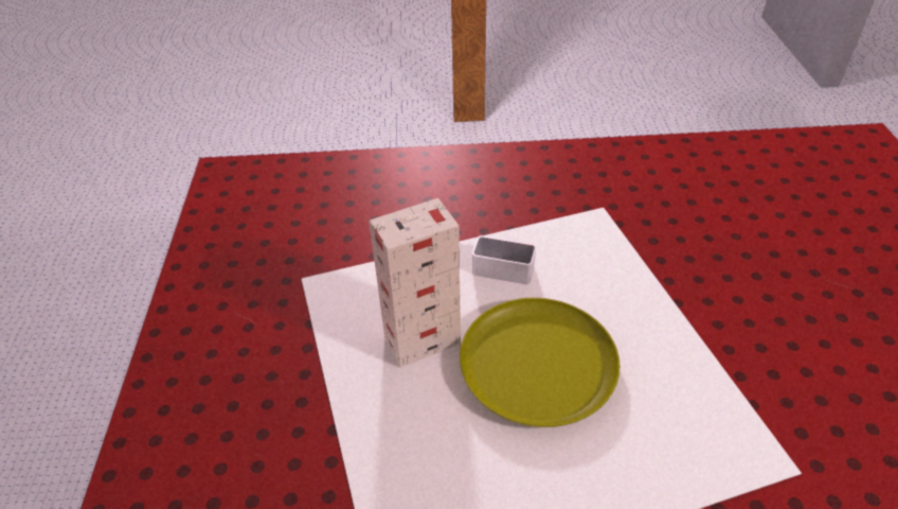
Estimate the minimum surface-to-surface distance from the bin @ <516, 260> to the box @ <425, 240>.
0.08 m
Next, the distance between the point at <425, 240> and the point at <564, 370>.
0.23 m
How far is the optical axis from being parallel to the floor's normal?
46°
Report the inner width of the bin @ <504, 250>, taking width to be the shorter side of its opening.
0.03 m
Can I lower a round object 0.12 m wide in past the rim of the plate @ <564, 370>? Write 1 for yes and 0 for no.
1
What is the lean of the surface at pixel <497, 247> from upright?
0°
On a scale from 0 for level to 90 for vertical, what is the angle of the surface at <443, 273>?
90°
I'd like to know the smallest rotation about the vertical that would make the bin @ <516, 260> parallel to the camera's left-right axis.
15°
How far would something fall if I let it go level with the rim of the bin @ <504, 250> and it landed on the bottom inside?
0.03 m
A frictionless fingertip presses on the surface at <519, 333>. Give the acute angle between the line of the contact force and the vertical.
0°
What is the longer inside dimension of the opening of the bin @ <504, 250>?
0.07 m
